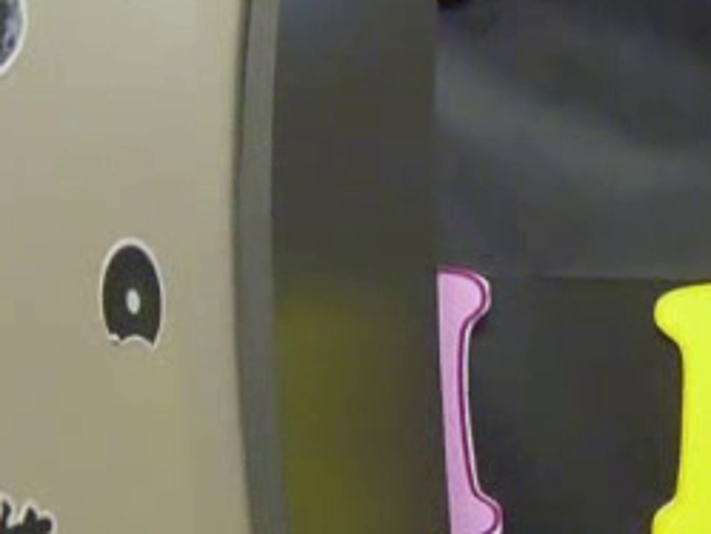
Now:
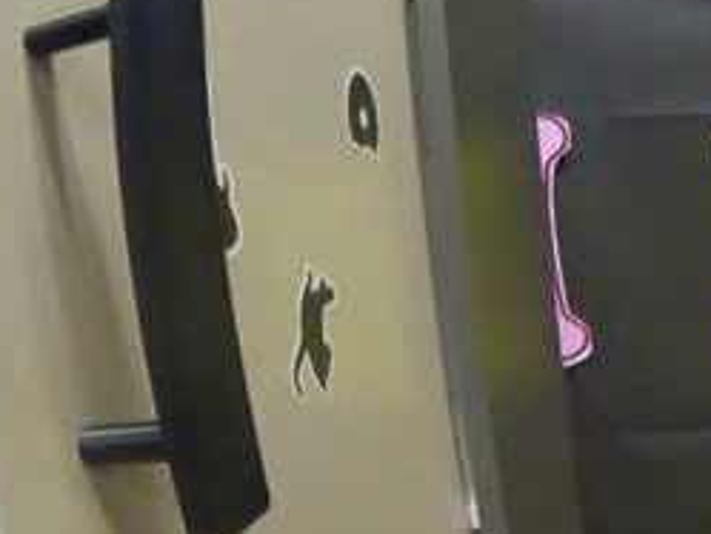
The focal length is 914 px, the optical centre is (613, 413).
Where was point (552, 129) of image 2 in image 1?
[464, 288]
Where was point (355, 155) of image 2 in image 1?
[114, 347]
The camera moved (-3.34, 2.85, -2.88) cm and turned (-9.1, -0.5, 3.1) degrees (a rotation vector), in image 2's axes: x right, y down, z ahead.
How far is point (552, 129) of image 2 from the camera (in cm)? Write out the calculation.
Same point in image 1: (464, 288)
Lens distortion: too large to triangulate
Depth by eye ≈ 39.7 cm
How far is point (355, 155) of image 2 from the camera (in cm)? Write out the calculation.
Same point in image 1: (114, 347)
Lens distortion: too large to triangulate
Depth by eye ≈ 15.9 cm
